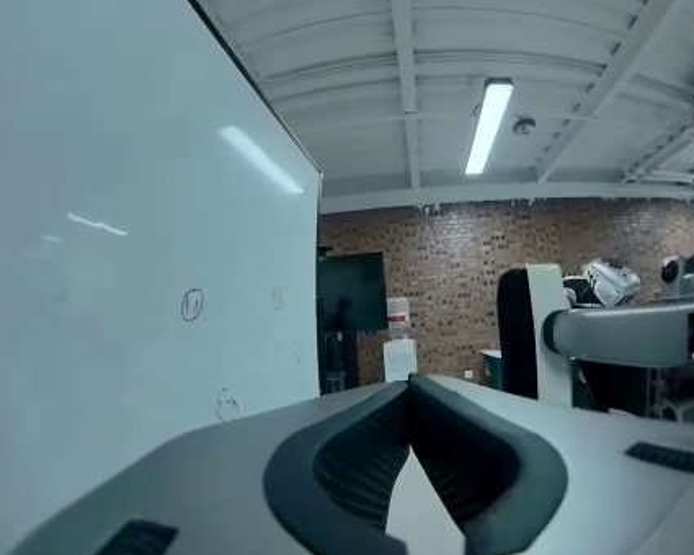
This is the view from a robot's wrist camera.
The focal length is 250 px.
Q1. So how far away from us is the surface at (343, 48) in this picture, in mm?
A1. 1176 mm

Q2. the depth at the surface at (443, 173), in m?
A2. 2.418 m

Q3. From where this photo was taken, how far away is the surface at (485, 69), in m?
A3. 1.157 m

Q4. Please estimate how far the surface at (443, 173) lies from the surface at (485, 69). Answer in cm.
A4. 130.0 cm

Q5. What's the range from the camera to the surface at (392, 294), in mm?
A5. 2511 mm

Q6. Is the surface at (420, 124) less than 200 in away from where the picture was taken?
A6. yes

